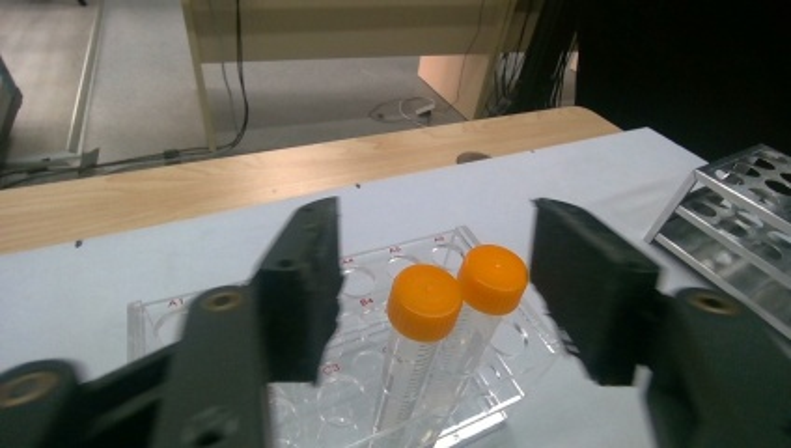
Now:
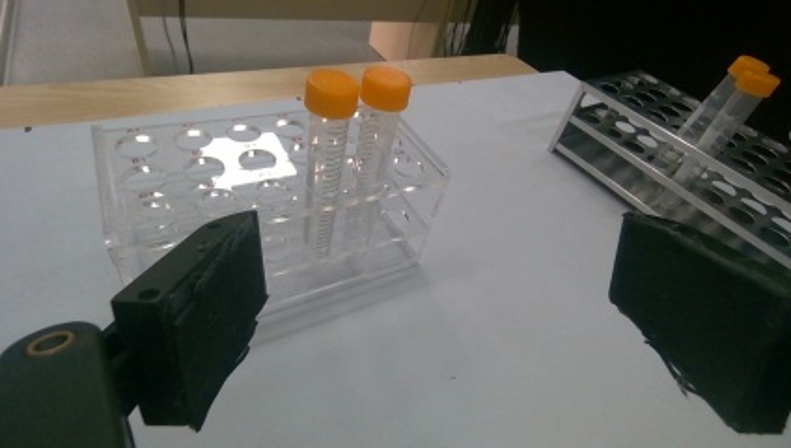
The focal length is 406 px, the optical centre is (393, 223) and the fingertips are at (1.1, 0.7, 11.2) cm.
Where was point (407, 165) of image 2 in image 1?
[509, 340]
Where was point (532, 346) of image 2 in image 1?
out of view
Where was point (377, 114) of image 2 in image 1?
[479, 318]
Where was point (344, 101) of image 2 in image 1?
[440, 324]
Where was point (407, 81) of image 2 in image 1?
[522, 278]
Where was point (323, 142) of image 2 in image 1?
[405, 365]
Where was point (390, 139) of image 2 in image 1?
[488, 340]
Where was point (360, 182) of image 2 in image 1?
[444, 378]
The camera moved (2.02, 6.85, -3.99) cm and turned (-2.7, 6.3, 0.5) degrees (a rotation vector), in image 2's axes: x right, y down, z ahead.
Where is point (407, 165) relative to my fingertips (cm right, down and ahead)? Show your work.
Same point in image 1: (509, 340)
Lens distortion: small
Corrected for the turn = (509, 340) rotated by (2.7, -6.3, -0.5) degrees = (462, 316)
Disparity in y = 316 - 165 = 151 px
Pixels from centre = 316 - 223 = 93 px
Depth = (focal length * move down - pixels from centre * move ahead) / disparity = (406 * 6.85 - 93 * (-3.99)) / 151 = (2781.1 - (-371.07)) / 151 = 3152.17 / 151 = 20.9 cm
Right of the camera = (x - centre x) * depth / focal length = (407 - 393) * 20.9 / 406 = 0.7 cm
Down from the camera = (y - centre y) * depth / focal length = (165 - 223) * 20.9 / 406 = -3.0 cm
From the fingertips = (right, down, depth) - fingertips = (0.7, -3.0, 20.9) - (1.1, 0.7, 11.2) = (-0.4, -3.7, 9.7) cm
Would closing now pinch that exact spot? no
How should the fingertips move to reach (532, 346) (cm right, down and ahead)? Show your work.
Same point in image 1: out of view, so can't triangulate
Depth by eye: about 23.2 cm
Right of the camera = (x - centre x) * depth / focal length = (532 - 393) * 23.2 / 406 = 7.9 cm
Down from the camera = (y - centre y) * depth / focal length = (346 - 223) * 23.2 / 406 = 7.0 cm
From the fingertips = (right, down, depth) - fingertips = (7.9, 7.0, 23.2) - (1.1, 0.7, 11.2) = (6.8, 6.3, 12.0) cm
Would closing now pinch that exact spot? no
